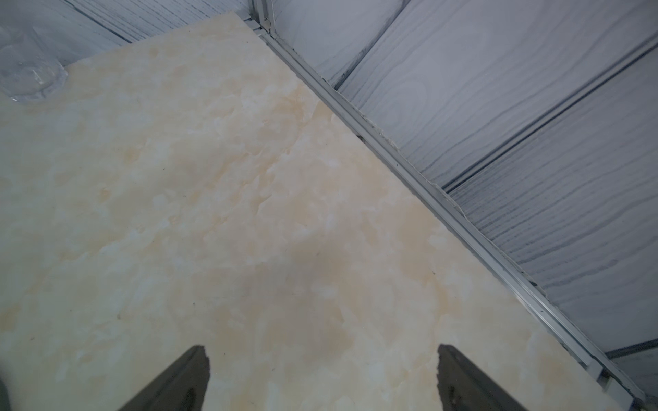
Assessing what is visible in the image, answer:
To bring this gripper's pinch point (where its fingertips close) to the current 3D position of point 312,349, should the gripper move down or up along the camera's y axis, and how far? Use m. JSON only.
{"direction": "down", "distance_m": 0.056}

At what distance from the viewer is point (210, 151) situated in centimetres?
26.7

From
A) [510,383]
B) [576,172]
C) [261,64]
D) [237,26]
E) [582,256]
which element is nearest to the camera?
[510,383]

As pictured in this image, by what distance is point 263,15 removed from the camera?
1.312 ft

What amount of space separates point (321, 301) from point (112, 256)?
0.194 m

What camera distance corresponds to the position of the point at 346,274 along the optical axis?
0.219 meters

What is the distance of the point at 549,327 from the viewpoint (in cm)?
24.6

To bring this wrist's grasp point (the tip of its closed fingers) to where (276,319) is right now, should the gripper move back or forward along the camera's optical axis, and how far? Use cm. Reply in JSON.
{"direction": "forward", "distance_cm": 10.3}

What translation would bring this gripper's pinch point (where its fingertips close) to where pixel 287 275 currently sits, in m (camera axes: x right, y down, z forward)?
(-0.036, 0.006, 0.119)

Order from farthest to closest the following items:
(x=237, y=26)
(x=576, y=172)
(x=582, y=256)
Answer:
(x=237, y=26) → (x=582, y=256) → (x=576, y=172)

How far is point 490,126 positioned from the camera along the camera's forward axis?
25.1 cm

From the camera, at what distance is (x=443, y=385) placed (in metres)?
0.087

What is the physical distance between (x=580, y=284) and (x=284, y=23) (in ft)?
1.748

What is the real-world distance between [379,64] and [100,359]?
403mm

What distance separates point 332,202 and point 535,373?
0.229 meters

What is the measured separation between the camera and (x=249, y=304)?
201 millimetres

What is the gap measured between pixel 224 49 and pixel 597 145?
450 millimetres

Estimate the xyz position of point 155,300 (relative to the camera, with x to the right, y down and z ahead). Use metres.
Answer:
(-0.146, 0.071, 0.197)

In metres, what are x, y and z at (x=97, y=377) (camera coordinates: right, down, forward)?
(-0.172, 0.117, 0.172)

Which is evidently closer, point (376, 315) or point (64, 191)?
point (376, 315)

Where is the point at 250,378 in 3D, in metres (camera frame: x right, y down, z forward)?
(-0.059, 0.122, 0.180)

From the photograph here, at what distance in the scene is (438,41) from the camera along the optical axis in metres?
0.246

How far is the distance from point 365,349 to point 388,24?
32.9cm

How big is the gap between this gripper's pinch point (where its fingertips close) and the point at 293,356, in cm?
11.4

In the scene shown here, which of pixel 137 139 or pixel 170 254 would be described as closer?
pixel 170 254

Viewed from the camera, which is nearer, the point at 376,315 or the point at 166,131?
the point at 376,315

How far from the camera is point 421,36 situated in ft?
0.839
